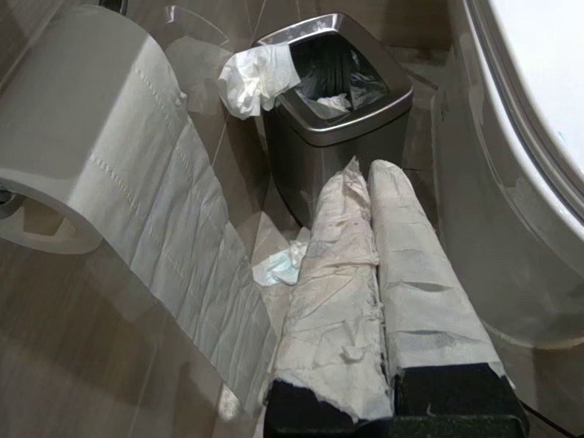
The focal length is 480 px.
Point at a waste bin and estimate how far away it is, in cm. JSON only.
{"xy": [320, 135], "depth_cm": 65.5}
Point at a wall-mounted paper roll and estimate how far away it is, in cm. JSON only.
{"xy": [86, 141], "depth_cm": 20.7}
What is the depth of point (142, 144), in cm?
23.9
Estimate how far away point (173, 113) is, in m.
0.263
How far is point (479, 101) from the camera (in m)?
0.512
